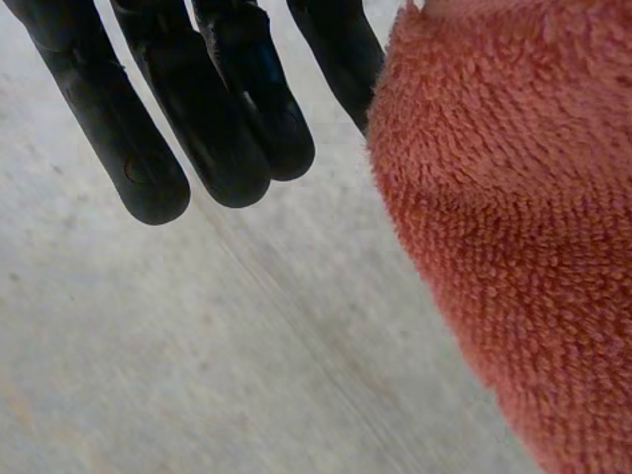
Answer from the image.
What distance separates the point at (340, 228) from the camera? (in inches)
Approx. 31.1 in
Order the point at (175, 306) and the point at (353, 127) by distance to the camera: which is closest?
The point at (175, 306)
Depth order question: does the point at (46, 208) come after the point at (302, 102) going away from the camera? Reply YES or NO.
NO
